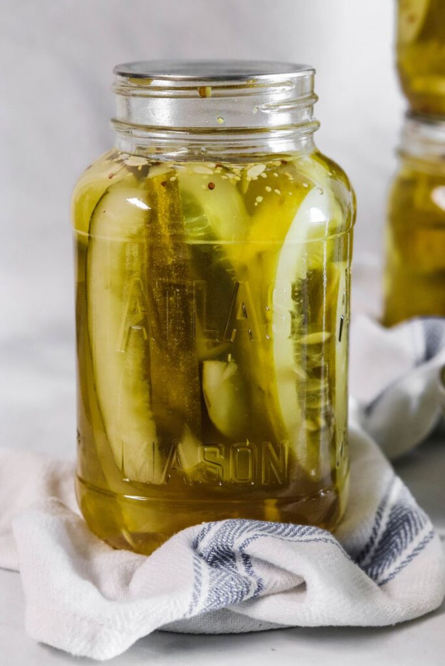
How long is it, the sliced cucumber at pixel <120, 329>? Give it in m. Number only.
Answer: 0.103
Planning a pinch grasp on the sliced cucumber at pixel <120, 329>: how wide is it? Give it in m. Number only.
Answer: 0.021
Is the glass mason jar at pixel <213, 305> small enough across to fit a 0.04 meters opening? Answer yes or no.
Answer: no
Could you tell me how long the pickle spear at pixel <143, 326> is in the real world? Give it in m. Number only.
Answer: 0.106
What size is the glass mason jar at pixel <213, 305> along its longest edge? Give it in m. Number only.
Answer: 0.158
